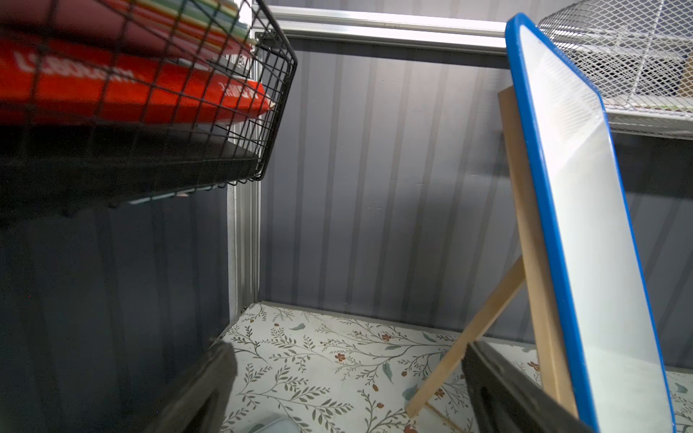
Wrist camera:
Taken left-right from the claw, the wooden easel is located 92 mm right.
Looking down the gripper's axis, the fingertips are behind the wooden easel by 35 mm.
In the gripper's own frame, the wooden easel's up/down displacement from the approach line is 11 mm up.
